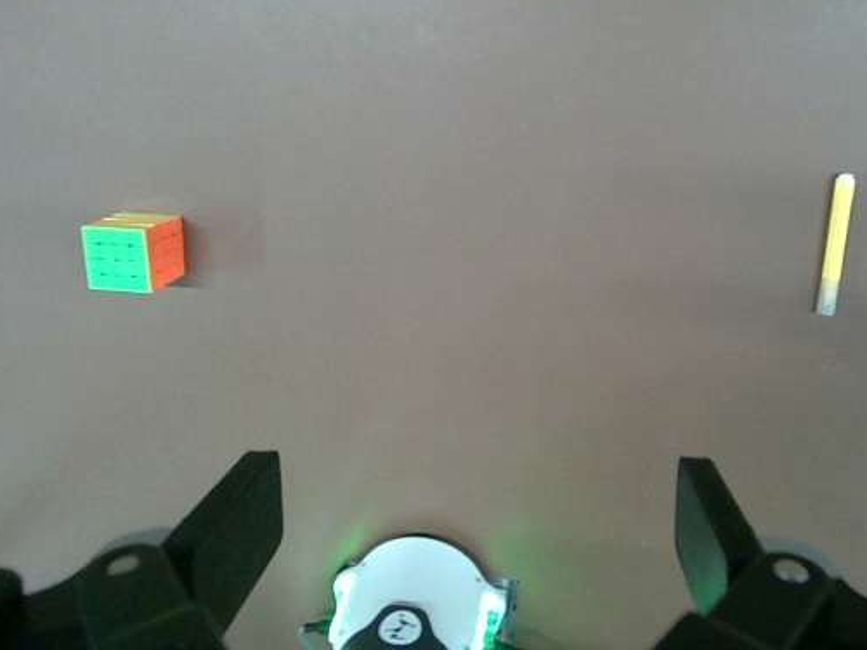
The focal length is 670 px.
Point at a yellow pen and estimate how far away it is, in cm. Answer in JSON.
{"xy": [847, 182], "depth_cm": 58.9}
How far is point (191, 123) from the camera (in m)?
0.62
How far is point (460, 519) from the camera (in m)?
0.72
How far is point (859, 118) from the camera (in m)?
0.58
